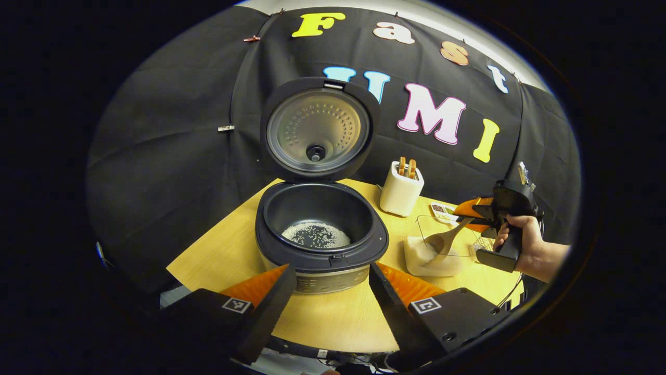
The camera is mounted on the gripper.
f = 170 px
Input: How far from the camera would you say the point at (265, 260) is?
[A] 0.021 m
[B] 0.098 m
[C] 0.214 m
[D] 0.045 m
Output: [C]
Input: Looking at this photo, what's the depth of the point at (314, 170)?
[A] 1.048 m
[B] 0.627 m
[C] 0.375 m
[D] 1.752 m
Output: [C]
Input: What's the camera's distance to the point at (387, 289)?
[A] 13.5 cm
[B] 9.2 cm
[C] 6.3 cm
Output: [B]
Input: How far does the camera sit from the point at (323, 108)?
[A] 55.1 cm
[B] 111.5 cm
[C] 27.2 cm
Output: [C]
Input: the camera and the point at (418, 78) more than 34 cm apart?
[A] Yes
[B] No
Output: [A]
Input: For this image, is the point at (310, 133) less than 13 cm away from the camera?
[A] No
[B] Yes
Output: [A]
